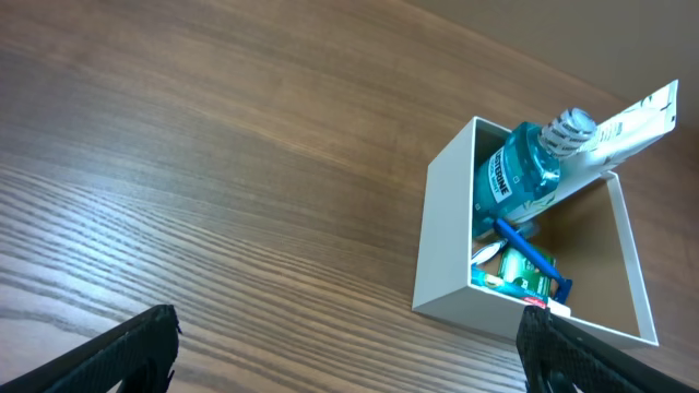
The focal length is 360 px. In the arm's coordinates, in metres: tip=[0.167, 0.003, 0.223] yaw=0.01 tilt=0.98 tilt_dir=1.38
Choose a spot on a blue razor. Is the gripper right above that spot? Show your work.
Blue razor: pixel (506, 230)
Spot straight below the gripper: (265, 366)
Gap right in the picture: about 0.239 m
Gap up in the picture: about 0.139 m
Picture right, in the arm's axes = (cos(yaw), sin(yaw)) = (cos(0.01), sin(0.01)) = (1.000, 0.010)
Picture up, in the arm's axes = (-sin(yaw), cos(yaw)) = (-0.010, 1.000)
Move = gap right * picture right + gap up * picture up = 0.239 * (1.000, 0.010) + 0.139 * (-0.010, 1.000) = (0.238, 0.141) m
New position = tip + move = (0.167, 0.003) + (0.238, 0.141) = (0.405, 0.144) m
Length of the move = sqrt(0.238^2 + 0.141^2) = 0.277 m
Lined up (within 0.02 m)? 0.277 >= 0.02, so no
